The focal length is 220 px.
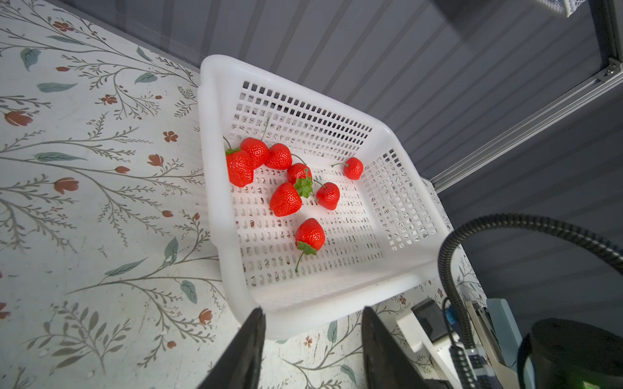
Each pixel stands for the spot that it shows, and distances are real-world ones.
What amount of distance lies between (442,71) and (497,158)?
0.369 metres

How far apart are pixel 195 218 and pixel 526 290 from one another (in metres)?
0.751

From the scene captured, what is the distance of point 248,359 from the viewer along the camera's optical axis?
7.2 cm

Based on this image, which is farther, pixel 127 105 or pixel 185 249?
pixel 127 105

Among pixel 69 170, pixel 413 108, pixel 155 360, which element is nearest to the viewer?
pixel 155 360

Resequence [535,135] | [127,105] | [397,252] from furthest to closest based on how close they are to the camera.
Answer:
[535,135] > [397,252] > [127,105]

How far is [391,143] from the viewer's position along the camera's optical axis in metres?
0.410

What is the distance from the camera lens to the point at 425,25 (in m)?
0.381

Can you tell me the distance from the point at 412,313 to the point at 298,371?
12.9 centimetres

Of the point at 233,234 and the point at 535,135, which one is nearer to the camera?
the point at 233,234

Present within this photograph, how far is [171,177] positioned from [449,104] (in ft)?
1.944

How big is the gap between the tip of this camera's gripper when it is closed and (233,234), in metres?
0.079

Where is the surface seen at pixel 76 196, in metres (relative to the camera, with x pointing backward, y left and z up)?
(-0.193, 0.208, -0.002)

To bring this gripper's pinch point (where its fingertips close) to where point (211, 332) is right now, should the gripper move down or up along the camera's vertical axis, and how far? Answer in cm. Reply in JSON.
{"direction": "down", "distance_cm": 6.8}

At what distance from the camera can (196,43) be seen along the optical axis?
0.363m

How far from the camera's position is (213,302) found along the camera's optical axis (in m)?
0.213

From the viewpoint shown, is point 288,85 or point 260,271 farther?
point 288,85

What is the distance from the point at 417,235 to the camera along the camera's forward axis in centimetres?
36.5

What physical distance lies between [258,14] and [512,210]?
74.4 cm

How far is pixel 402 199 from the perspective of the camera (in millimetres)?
389

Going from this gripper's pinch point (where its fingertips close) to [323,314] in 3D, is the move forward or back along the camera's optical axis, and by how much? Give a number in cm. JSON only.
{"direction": "forward", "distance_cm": 6.5}

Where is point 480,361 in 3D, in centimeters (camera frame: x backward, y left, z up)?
(-19.2, -14.9, -13.8)

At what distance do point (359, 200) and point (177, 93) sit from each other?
1.113ft

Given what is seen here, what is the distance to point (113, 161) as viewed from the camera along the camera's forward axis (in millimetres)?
223

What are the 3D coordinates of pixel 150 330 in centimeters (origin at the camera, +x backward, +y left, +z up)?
(-17.9, 13.1, -10.4)

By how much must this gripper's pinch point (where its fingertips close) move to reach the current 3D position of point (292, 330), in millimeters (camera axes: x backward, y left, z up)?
(-48, 12, -33)

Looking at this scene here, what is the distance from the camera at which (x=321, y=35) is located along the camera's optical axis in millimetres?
375
